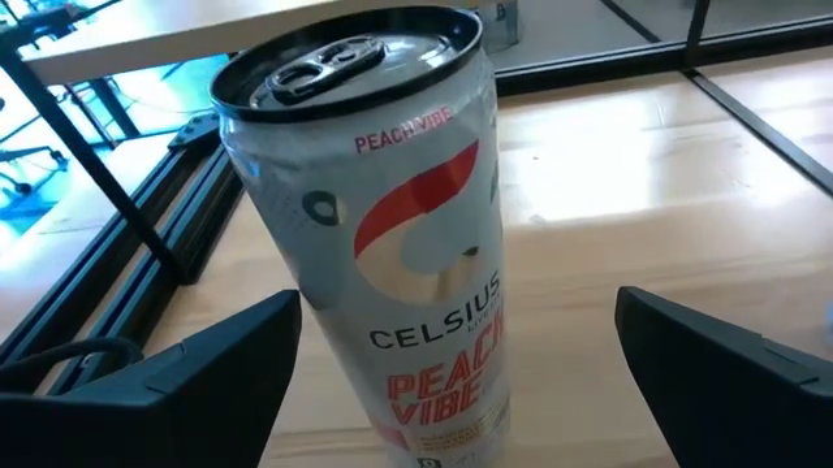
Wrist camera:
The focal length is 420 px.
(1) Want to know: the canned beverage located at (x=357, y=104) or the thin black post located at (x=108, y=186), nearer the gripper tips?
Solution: The canned beverage.
